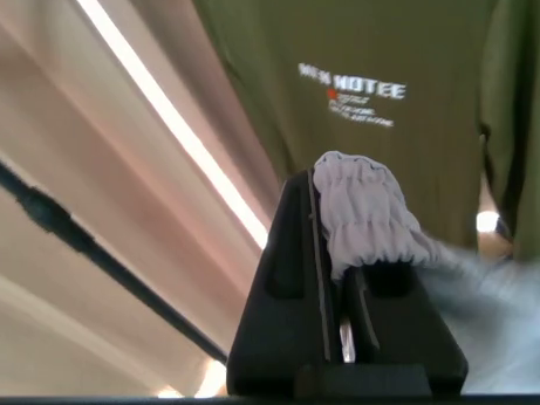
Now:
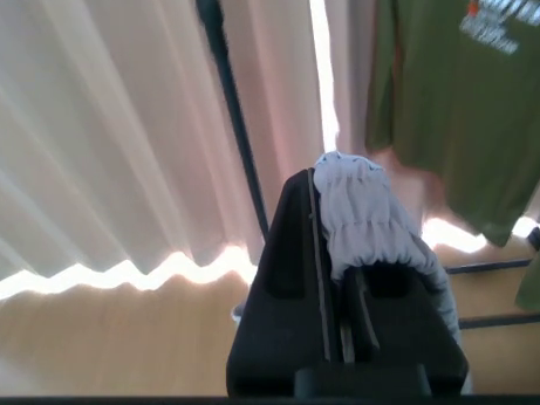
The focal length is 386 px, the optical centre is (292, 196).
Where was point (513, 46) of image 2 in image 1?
[387, 121]
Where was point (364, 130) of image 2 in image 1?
hidden
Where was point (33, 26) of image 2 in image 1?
out of view
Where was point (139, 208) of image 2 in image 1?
[99, 372]
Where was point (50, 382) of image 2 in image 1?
out of view
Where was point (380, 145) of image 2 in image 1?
hidden
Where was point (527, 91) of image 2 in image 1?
[421, 160]
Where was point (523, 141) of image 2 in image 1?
[440, 203]
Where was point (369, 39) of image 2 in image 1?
[251, 135]
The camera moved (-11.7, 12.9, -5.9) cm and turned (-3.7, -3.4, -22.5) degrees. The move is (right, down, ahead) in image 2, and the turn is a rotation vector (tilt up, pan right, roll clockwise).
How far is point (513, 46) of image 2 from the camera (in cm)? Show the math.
Same point in image 1: (387, 121)
Lens distortion: small
Corrected for the turn = (387, 121) rotated by (3.7, 3.4, 22.5) degrees = (440, 142)
Disparity in y = 142 - 46 = 96 px
Pixels from centre = 142 - 196 = -54 px
Depth = (focal length × move down - pixels from centre × move ahead) / disparity = (386 × 12.9 - (-54) × (-5.9)) / 96 = (4979.4 - 318.6) / 96 = 4660.8 / 96 = 48.6 cm
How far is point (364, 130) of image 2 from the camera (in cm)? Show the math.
Same point in image 1: hidden, so can't triangulate
Depth ≈ 83.1 cm
